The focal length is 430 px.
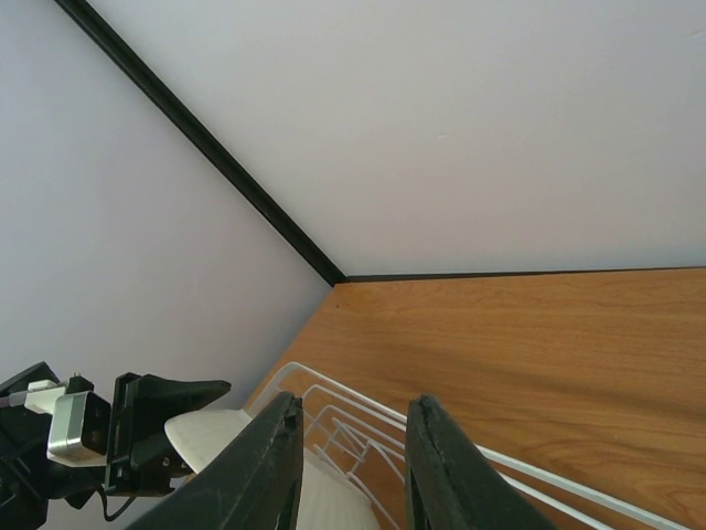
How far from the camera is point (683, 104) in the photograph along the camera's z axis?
0.937ft

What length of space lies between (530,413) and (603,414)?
6.0 cm

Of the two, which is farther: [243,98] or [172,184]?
[172,184]

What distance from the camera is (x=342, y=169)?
1.934 feet

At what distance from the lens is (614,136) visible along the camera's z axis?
328mm

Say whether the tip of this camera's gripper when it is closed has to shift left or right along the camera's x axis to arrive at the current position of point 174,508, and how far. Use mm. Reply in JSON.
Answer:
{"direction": "left", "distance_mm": 22}

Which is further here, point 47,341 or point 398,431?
point 47,341

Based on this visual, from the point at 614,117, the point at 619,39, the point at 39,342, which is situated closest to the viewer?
the point at 619,39

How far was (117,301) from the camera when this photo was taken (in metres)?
0.70

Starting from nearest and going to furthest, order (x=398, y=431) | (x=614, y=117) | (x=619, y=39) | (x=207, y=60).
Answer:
(x=619, y=39)
(x=614, y=117)
(x=398, y=431)
(x=207, y=60)

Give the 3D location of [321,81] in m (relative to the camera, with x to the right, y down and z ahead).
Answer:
(-0.034, -0.202, 0.479)

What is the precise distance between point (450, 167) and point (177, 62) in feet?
1.48

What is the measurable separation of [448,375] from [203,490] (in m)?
0.44

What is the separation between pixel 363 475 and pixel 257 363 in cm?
42.9

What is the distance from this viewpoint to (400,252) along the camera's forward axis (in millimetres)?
665

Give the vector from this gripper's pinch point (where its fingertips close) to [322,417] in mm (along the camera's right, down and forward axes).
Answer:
(-40, 167, 458)

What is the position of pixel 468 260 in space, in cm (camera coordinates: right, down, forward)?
(15.3, -0.4, 57.2)

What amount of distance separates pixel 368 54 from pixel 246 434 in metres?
0.41

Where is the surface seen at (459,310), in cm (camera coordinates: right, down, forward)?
(13.2, 5.9, 53.5)

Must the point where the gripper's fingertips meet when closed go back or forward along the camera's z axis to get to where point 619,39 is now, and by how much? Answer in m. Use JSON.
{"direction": "forward", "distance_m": 0.183}

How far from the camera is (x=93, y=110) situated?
0.69 meters

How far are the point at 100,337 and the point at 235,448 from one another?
0.74 m

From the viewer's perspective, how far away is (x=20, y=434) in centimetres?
34.1

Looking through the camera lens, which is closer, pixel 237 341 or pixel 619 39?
pixel 619 39

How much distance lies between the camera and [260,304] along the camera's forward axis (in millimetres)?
827

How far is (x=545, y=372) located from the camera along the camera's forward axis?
0.39m

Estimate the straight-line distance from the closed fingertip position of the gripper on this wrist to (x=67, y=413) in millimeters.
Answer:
302
